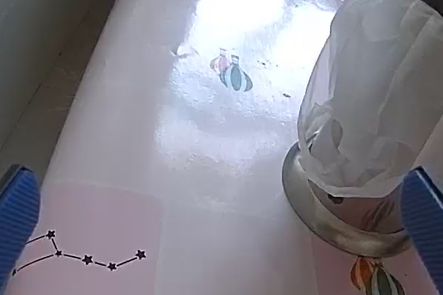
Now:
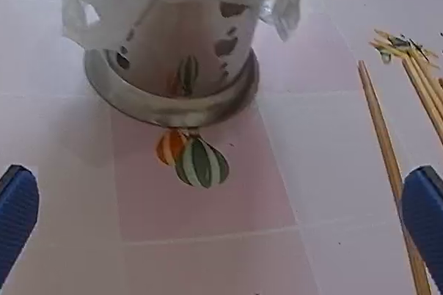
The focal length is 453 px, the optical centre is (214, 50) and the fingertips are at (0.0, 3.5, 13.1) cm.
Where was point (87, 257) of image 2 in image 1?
out of view
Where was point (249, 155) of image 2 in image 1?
[419, 284]
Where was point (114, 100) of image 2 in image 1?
[315, 227]
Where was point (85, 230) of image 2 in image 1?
out of view
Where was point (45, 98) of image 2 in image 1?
[252, 217]
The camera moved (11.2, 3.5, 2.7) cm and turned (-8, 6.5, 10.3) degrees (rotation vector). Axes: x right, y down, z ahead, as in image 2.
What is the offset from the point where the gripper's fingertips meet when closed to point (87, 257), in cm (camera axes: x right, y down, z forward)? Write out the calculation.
Match in image 1: out of view, so can't triangulate
Estimated depth ≈ 19.5 cm
Right of the camera ≈ -6.1 cm
Down from the camera ≈ 9.9 cm
From the fingertips = (right, down, depth) − fingertips = (-6.1, 9.9, 19.5) − (0.0, 3.5, 13.1) = (-6.1, 6.4, 6.4) cm
Between the fingers? no
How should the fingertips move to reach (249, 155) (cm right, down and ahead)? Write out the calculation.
Match in image 1: (419, 284)
Lens distortion: too large to triangulate
Estimated depth ≈ 26.5 cm
Right of the camera ≈ 2.1 cm
Down from the camera ≈ 6.3 cm
From the fingertips = (right, down, depth) − fingertips = (2.1, 6.3, 26.5) − (0.0, 3.5, 13.1) = (2.1, 2.8, 13.4) cm
Between the fingers? no
